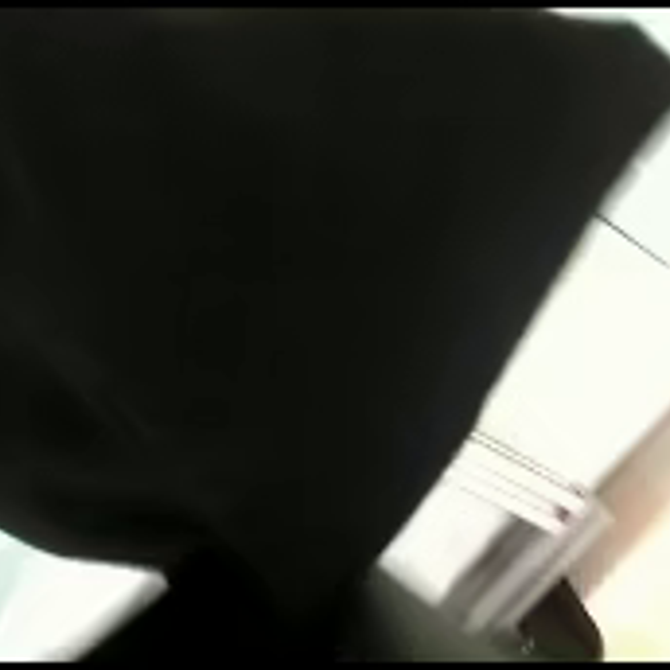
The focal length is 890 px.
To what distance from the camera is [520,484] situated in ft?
1.47

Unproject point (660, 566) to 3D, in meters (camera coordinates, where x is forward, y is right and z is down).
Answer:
(0.496, 0.178, 0.127)

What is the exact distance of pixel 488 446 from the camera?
433 mm

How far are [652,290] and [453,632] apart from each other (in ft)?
1.03

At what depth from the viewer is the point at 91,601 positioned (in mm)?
423

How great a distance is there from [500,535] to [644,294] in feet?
0.46

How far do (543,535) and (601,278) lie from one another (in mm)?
139

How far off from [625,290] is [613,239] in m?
0.03

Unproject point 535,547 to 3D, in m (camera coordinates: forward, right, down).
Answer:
(0.466, 0.104, 0.110)

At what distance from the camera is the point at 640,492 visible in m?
0.47

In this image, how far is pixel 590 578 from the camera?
0.49 meters

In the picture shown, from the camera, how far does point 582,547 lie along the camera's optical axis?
0.48 m

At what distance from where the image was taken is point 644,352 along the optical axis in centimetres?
43.6

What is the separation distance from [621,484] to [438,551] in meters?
0.10

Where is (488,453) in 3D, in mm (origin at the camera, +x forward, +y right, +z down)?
(435, 74, 58)

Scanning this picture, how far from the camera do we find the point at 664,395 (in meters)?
0.45

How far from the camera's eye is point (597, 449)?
452mm

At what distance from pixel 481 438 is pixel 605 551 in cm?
11.0
